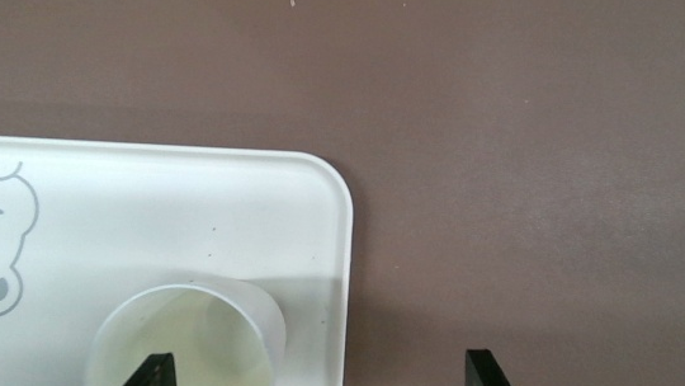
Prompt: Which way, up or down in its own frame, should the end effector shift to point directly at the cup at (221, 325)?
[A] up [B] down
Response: [B]

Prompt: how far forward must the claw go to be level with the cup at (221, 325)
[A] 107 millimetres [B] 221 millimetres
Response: [A]

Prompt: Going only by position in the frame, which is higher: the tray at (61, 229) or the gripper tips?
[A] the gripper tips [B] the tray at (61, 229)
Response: [B]

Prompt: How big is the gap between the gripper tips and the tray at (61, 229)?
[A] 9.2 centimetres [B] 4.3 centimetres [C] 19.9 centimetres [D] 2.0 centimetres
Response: [C]

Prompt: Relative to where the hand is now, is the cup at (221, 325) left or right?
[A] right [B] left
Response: [B]

